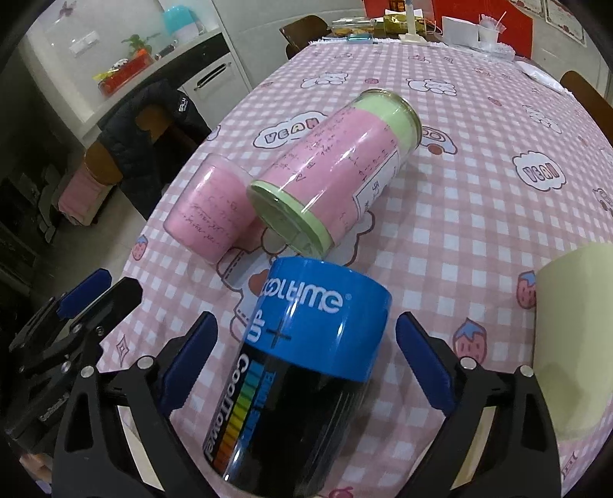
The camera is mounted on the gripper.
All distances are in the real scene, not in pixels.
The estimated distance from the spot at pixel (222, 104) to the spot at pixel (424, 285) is 136 centimeters.
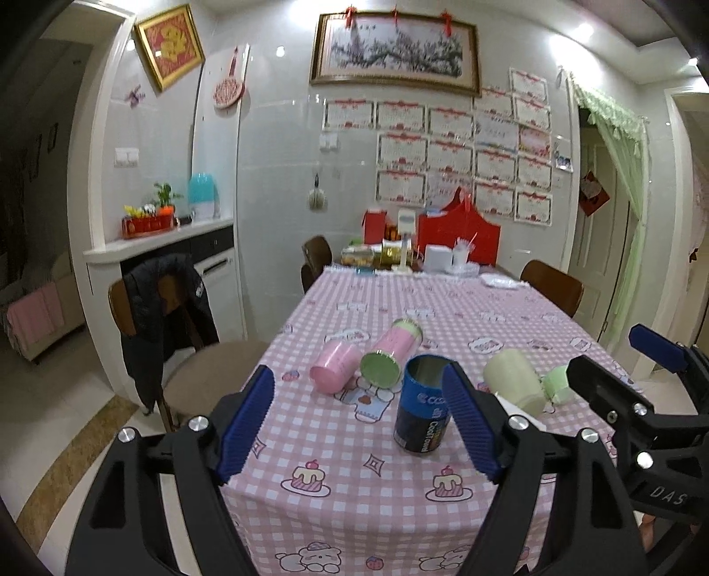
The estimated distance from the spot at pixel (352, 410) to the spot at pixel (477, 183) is 141 centimeters.
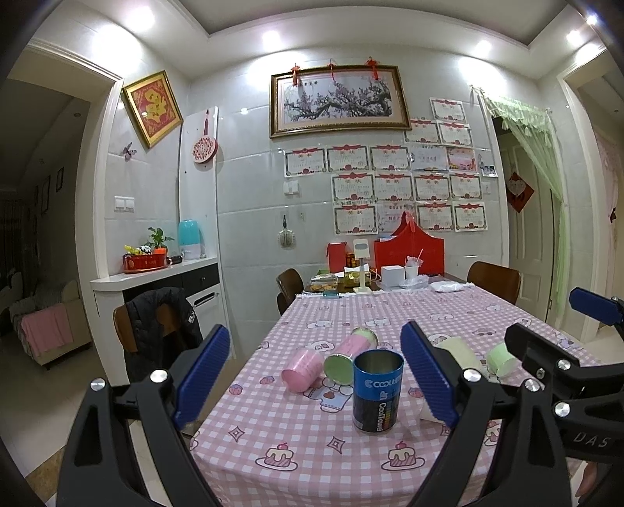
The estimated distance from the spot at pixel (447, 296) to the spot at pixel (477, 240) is 88 centimeters.
